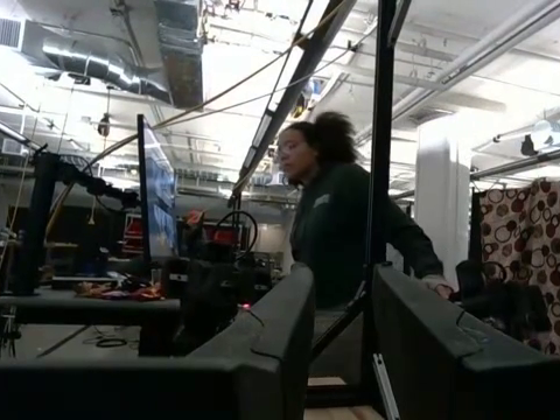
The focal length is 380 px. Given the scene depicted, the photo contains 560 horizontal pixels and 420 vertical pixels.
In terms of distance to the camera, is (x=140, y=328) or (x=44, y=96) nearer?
(x=140, y=328)

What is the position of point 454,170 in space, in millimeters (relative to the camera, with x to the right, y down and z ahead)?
(1524, -342, 3181)

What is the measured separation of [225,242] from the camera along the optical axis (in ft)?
2.251

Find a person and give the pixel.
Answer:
[335, 222]

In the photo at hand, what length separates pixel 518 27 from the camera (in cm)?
217.2

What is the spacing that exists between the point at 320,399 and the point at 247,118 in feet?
11.367

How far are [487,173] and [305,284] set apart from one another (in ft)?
14.322

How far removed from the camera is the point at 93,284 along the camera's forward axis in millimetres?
1151

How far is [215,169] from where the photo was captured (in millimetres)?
4416

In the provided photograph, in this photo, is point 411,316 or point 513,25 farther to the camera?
point 513,25

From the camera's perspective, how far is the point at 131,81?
3160 millimetres

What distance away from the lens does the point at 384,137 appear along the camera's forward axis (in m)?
0.798

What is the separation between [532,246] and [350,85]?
74.66 inches

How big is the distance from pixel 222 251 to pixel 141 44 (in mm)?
2843

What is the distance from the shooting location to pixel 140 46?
9.789 ft

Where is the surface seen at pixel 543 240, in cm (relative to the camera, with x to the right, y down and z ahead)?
(171.5, 20.1, 231.4)

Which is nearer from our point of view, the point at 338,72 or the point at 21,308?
the point at 21,308

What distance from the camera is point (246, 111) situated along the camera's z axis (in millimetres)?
3818
